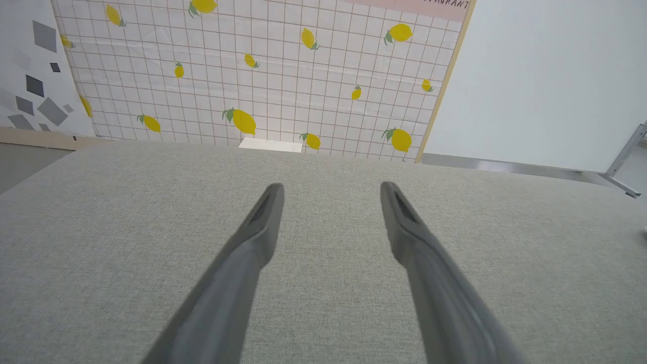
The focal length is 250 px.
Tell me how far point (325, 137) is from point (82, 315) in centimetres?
82.7

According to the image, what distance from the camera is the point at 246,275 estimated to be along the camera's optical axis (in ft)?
0.23

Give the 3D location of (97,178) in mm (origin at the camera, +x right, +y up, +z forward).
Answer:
(-283, -7, 302)

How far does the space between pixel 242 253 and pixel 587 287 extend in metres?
0.35

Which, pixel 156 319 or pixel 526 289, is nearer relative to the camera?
pixel 156 319

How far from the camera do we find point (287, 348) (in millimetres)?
165

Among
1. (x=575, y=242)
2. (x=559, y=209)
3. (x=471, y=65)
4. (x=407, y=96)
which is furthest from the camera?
(x=471, y=65)

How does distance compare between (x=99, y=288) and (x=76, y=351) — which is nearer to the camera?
(x=76, y=351)

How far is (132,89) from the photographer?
82.8cm

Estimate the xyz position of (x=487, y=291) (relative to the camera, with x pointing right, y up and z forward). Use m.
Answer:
(0.151, -0.109, 0.219)

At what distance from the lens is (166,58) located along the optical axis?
77.9cm

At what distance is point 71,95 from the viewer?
2.719ft

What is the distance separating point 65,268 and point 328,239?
224mm

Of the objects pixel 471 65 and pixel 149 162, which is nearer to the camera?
pixel 149 162

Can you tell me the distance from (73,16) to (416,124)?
3.816ft

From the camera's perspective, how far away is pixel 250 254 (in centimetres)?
7.5

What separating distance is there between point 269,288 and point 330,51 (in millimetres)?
755

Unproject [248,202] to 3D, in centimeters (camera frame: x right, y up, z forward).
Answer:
(-8.4, -3.5, 28.5)

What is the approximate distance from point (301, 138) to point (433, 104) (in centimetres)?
49.2

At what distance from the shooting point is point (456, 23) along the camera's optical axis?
73.9 centimetres

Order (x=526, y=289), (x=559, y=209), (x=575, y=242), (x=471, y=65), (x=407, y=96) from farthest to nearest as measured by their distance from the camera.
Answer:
(x=471, y=65), (x=407, y=96), (x=559, y=209), (x=575, y=242), (x=526, y=289)

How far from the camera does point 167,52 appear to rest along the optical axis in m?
0.77

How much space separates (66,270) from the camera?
0.19 m
